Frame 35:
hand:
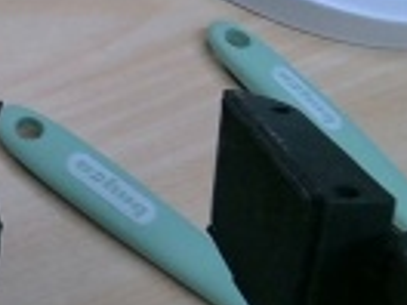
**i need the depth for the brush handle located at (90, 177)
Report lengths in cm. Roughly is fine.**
Roughly 16 cm

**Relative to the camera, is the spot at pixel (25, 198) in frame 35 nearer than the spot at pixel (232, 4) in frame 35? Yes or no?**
Yes

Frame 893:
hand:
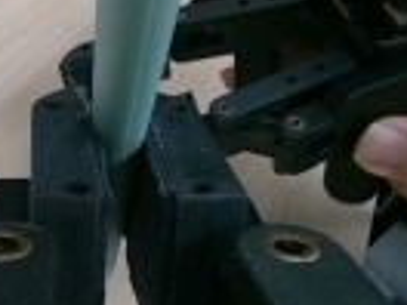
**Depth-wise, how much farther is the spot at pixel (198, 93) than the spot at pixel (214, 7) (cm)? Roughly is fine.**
Roughly 13 cm

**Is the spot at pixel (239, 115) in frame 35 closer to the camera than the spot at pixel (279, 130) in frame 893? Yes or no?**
Yes

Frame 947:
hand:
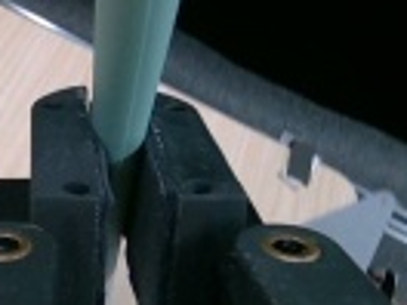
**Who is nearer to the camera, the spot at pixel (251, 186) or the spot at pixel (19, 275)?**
The spot at pixel (19, 275)

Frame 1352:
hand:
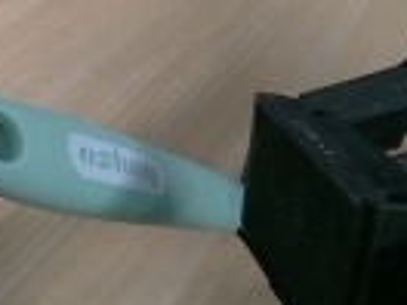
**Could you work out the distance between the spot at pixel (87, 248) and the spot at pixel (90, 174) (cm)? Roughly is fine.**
Roughly 7 cm

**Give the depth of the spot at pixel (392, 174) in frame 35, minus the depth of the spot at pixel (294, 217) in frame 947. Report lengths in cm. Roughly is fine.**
-38 cm

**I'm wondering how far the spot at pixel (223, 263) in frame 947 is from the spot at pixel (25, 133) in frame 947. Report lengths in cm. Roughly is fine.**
Roughly 45 cm

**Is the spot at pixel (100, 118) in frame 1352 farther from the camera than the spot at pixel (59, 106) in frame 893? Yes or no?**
Yes

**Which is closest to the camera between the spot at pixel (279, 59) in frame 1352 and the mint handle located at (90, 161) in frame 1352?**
The mint handle located at (90, 161) in frame 1352

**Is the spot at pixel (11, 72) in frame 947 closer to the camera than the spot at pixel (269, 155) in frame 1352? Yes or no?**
No

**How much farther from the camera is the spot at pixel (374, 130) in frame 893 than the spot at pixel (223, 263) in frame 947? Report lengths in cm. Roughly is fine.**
15 cm

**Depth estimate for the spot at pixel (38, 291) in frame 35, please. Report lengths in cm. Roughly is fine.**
Roughly 15 cm

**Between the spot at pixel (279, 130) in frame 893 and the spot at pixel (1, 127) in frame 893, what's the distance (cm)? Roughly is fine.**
Roughly 12 cm

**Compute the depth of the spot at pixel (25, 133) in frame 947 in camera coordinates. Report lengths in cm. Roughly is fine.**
Roughly 51 cm

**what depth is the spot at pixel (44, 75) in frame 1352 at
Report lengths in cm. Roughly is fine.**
Roughly 17 cm

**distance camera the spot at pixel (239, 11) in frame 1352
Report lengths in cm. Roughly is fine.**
Roughly 26 cm

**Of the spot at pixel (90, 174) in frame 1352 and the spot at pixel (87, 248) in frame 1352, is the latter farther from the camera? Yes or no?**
Yes

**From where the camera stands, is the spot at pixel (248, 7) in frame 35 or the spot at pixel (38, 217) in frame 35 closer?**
The spot at pixel (38, 217) in frame 35

